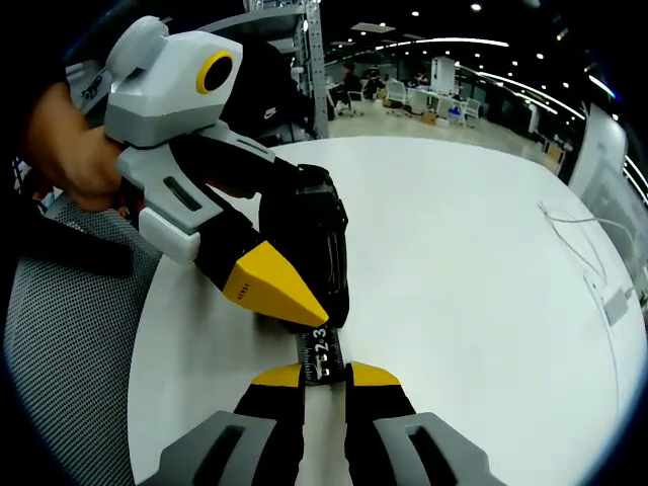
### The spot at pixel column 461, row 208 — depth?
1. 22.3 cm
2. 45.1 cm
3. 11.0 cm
1

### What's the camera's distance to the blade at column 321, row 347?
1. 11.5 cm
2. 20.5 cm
1

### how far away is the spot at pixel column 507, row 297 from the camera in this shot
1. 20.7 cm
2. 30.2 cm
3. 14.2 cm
3

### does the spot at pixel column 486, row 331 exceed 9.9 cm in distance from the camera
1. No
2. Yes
2

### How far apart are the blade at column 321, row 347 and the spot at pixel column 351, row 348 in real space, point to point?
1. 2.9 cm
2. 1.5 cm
1

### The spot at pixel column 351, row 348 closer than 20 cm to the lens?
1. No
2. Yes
2

